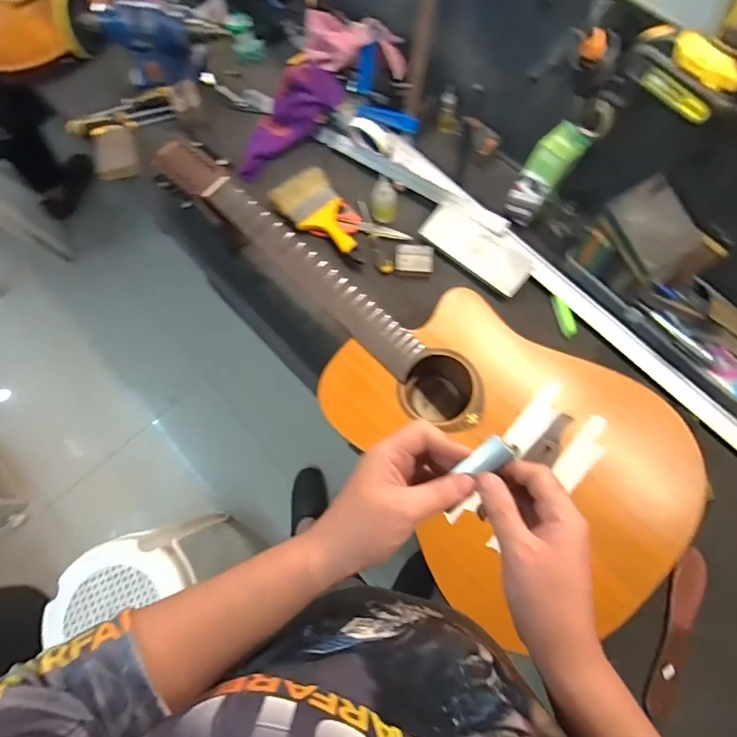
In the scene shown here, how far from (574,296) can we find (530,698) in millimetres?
613

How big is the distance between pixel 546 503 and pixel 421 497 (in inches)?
3.93

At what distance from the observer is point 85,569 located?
1020mm

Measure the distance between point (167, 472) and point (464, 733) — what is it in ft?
5.118

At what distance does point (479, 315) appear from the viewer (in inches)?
26.74

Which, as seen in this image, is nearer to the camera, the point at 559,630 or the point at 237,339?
the point at 559,630

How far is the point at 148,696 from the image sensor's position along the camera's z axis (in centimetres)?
32.5

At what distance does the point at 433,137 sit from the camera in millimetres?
929

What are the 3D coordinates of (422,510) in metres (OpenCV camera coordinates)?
(0.044, 0.115, 0.366)

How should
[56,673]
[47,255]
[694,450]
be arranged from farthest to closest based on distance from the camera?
[47,255], [694,450], [56,673]

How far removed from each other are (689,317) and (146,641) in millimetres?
784

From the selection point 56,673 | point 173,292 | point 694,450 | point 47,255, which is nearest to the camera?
point 56,673

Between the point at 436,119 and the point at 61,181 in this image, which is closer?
the point at 436,119

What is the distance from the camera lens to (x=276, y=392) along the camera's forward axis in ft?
5.352

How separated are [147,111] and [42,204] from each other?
3.537 ft

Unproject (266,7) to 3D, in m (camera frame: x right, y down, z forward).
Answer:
(-0.219, -0.771, 0.963)

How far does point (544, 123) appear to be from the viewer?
730 millimetres

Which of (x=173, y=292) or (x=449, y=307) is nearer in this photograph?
(x=449, y=307)

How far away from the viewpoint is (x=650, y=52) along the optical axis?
17.72 inches

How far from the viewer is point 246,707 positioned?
0.233 meters

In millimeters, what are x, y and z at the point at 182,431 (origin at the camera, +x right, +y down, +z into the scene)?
(-670, 227, 1626)

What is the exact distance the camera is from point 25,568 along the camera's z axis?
4.902ft

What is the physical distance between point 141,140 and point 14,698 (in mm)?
1055
